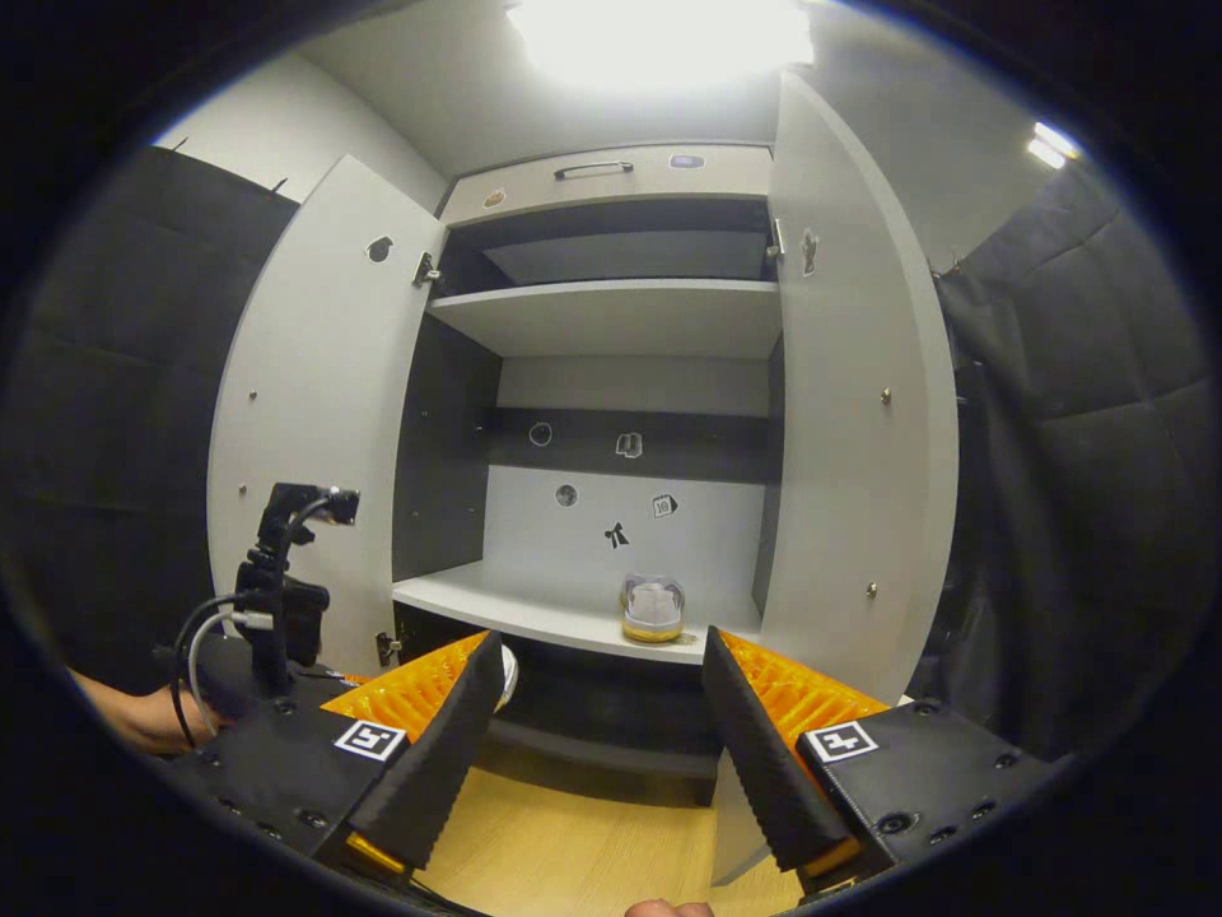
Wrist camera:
How broad is the shelved shoe at 653,608, in mm? No need to be exact. Just the number. 67
When you look at this photo, can you tell me which of the two, the shelved shoe at 653,608 or the cabinet at 605,317, is positioned farther away from the camera that took it? cabinet
